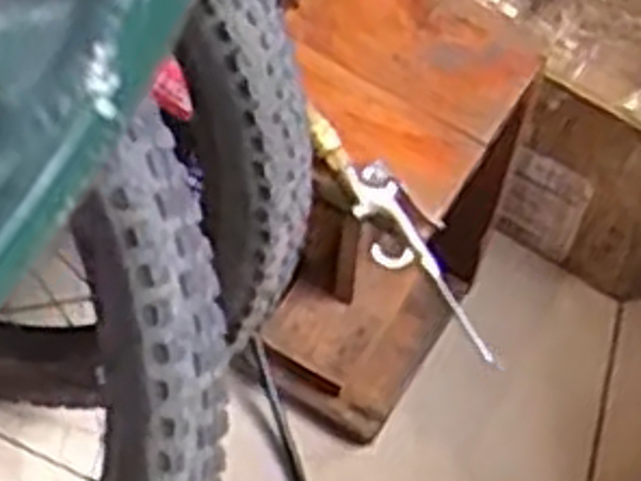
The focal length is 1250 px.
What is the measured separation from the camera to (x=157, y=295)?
72.6 centimetres

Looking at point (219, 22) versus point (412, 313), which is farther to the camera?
point (412, 313)

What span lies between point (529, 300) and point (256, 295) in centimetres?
50.1

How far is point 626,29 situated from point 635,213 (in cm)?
18.7

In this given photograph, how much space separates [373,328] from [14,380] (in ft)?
1.113

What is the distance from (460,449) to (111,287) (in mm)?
557

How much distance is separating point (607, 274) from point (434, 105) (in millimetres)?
413

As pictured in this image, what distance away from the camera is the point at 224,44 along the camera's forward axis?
775mm

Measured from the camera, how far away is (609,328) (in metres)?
1.308

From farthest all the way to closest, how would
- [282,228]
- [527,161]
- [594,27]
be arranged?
[527,161] → [594,27] → [282,228]

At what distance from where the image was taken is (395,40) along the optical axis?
0.963 meters

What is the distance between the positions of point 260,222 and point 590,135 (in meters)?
0.398

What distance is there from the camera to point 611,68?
1.088 m

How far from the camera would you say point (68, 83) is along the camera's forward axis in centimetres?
24.2

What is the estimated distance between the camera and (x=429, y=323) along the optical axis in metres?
1.270

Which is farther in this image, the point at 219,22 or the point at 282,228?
the point at 282,228

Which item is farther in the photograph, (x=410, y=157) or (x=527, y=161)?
(x=527, y=161)

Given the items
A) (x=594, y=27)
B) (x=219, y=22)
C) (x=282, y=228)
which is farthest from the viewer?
(x=594, y=27)

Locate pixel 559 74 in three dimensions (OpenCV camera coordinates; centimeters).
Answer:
(21.4, -14.8, 109.9)

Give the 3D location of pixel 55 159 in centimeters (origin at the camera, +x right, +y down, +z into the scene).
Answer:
(-5.2, -1.6, 24.9)

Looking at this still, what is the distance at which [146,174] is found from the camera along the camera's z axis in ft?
2.360

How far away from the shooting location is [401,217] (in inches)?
34.18

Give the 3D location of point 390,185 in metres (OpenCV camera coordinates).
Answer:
(0.050, -0.039, 0.872)
